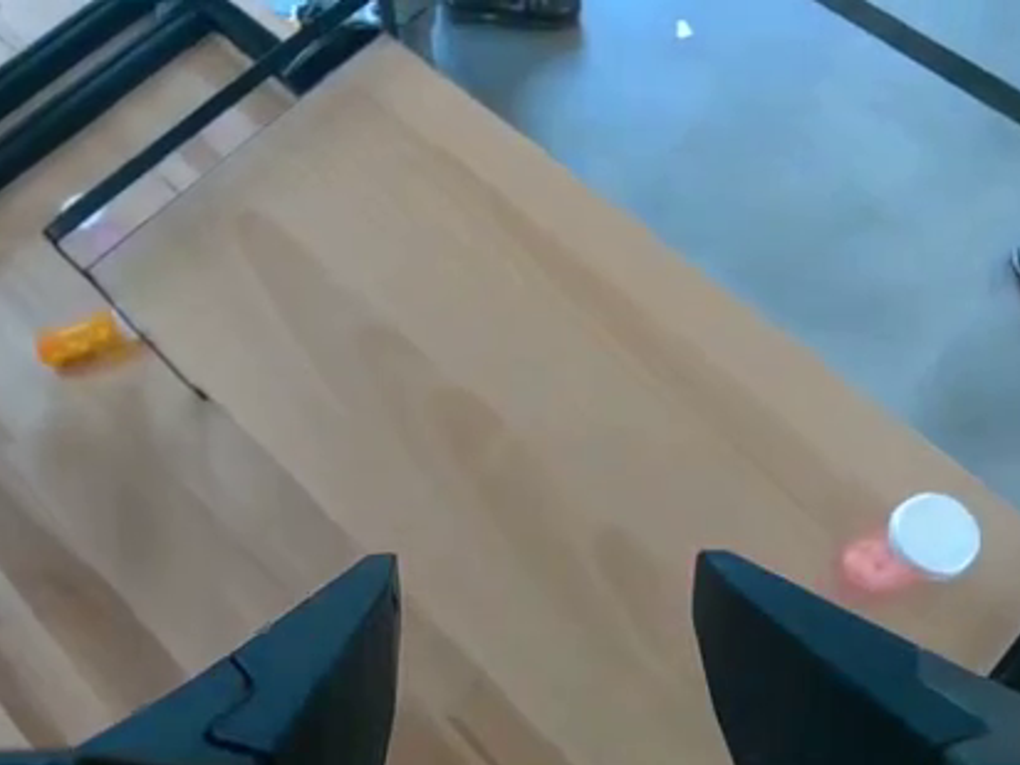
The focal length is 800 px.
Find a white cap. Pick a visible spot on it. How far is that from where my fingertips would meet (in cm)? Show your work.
Where the fingertips would meet: at (562, 582), depth ≈ 10.9 cm
White cap: at (932, 528), depth ≈ 25.7 cm
Forward = object depth − fingertip depth = 25.7 − 10.9 = 14.8 cm
Right of the fingertips ≈ 13.4 cm
Down from the fingertips ≈ 0.8 cm
Straight-line distance = √(forward² + right² + down²) = √(14.8² + 13.4² + 0.8²) = 20.0 cm
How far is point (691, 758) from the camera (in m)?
0.294
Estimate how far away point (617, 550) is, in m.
0.321
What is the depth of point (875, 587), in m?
0.299
